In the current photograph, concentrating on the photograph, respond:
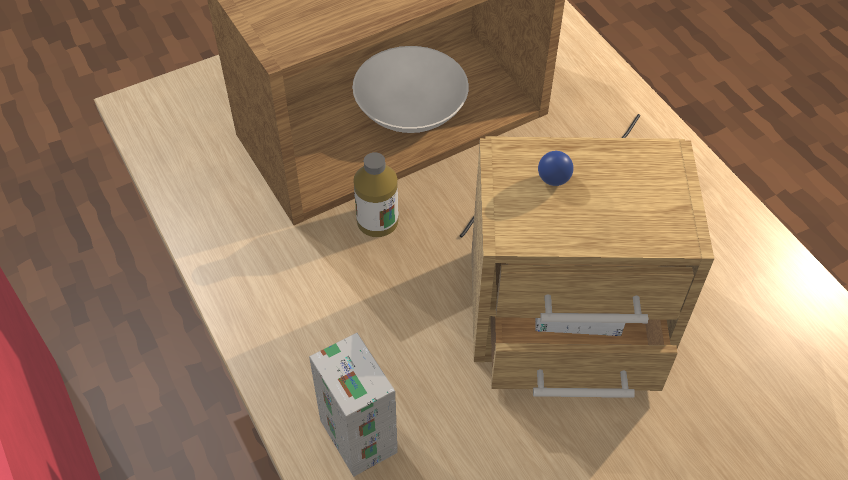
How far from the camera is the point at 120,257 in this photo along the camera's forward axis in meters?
2.28

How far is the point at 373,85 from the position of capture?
1617 mm

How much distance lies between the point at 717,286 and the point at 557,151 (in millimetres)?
389

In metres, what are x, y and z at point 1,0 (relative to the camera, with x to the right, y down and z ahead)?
(-1.186, -0.672, 2.804)

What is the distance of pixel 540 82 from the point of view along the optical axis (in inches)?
61.97

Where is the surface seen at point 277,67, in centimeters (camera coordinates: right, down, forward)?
(-18.4, -21.6, 125.3)

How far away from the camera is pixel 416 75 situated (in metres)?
1.64

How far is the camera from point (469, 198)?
60.13 inches

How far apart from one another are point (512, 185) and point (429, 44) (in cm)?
54.5

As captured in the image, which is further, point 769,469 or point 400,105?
point 400,105

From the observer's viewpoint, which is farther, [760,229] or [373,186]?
[760,229]

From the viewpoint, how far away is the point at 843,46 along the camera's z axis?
2.71 meters

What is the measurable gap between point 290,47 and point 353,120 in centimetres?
33.4

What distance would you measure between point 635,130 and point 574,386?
1.641 feet

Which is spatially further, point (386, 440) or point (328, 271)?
point (328, 271)

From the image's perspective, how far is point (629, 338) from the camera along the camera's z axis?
1361 mm

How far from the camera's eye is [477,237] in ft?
4.26
